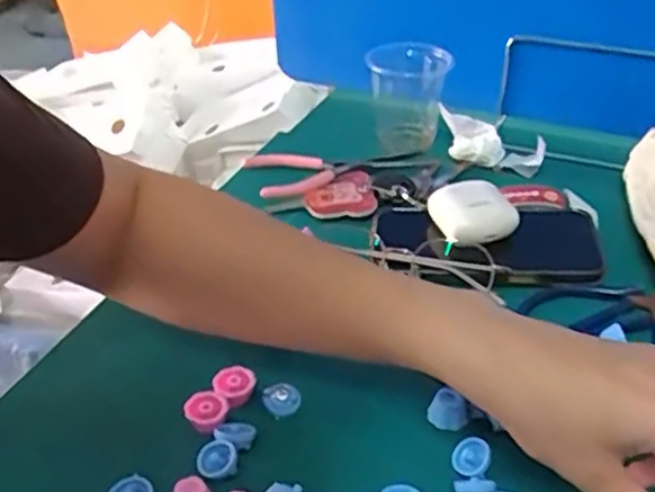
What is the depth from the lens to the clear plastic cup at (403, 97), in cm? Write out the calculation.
Edge pixels: (409, 41), (409, 153)
True size parallel to the image plane ≈ 9.1 cm
Apparent size = 153 - 41 = 112 px
Focal length ≈ 720 px
Depth = focal length * true size / apparent size = 720 * 9.1 / 112 = 58.5 cm
